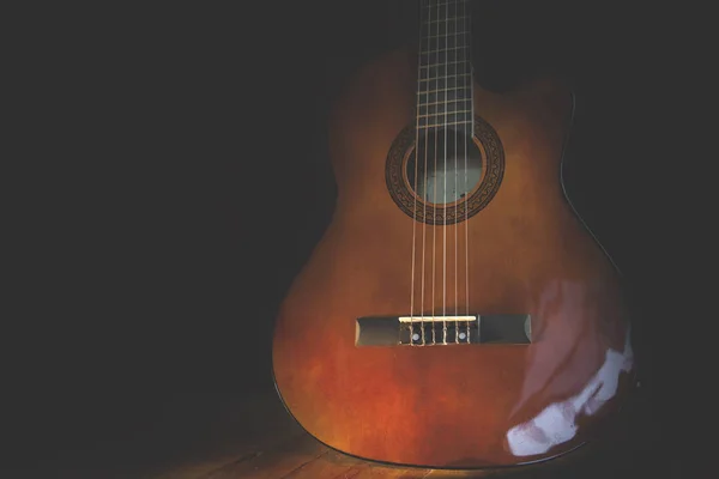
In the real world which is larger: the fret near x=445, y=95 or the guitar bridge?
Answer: the guitar bridge
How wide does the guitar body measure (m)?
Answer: 0.357 meters
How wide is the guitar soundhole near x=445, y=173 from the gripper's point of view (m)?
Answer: 0.133 meters
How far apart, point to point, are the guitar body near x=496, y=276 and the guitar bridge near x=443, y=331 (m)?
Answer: 0.081 meters
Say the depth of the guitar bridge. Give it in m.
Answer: 0.934 meters
